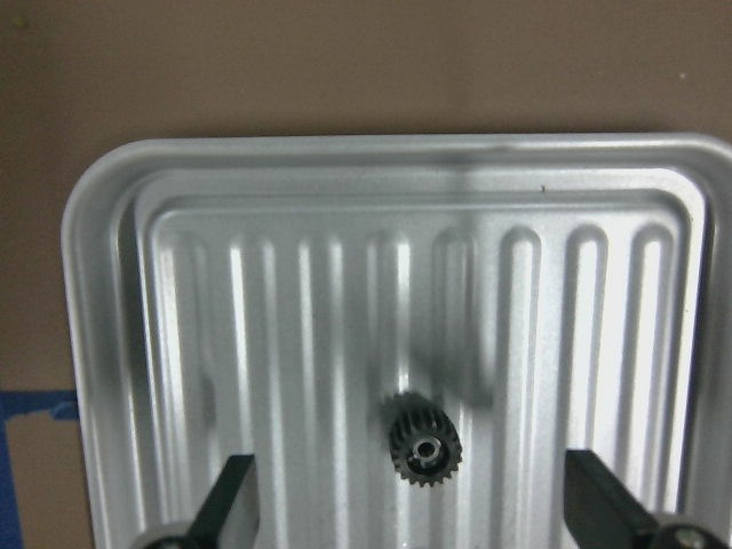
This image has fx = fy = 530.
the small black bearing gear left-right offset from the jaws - right 0.6 cm
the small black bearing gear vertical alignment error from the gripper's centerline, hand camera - up 0.4 cm
